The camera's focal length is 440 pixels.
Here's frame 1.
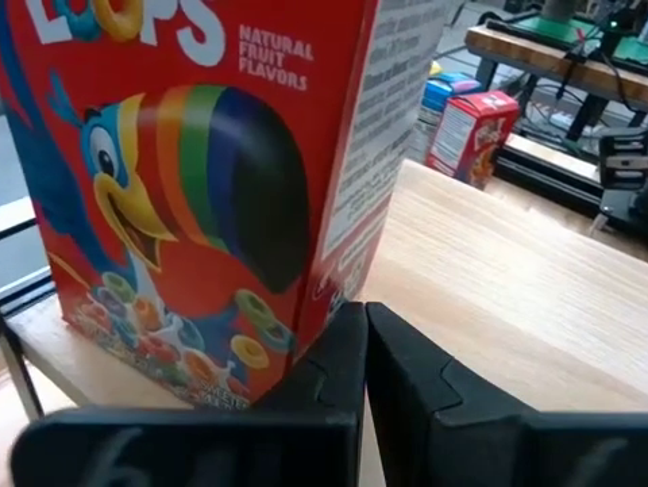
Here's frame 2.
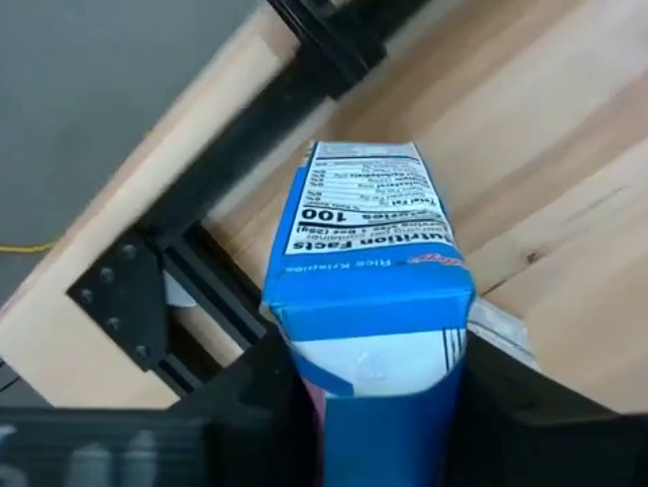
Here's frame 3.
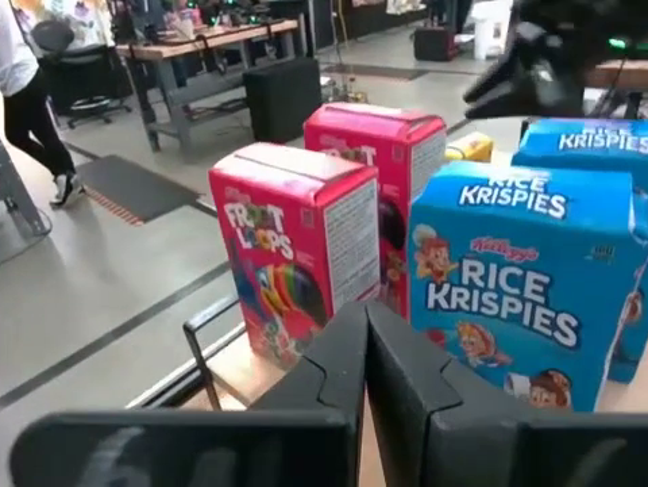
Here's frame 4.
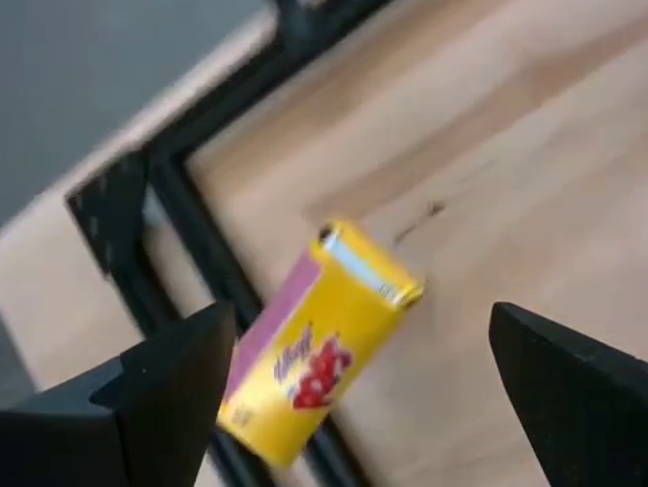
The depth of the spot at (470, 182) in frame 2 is 18.3 centimeters.
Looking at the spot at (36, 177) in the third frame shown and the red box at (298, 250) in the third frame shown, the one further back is the spot at (36, 177) in the third frame shown.
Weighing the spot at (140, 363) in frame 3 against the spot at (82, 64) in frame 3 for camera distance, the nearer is the spot at (140, 363) in frame 3.
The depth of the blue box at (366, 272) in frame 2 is 6.9 centimeters.
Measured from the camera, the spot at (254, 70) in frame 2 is 17.9 centimeters away.
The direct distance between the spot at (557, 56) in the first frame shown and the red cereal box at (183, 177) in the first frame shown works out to 171.2 centimeters.
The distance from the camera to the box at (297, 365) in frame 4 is 13.4 centimeters.
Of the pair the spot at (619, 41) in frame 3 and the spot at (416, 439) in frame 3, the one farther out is the spot at (619, 41) in frame 3.
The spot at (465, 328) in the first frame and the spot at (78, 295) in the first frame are 12.5 centimeters apart.
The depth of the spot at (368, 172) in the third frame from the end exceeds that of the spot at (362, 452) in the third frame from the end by 3.2 centimeters.
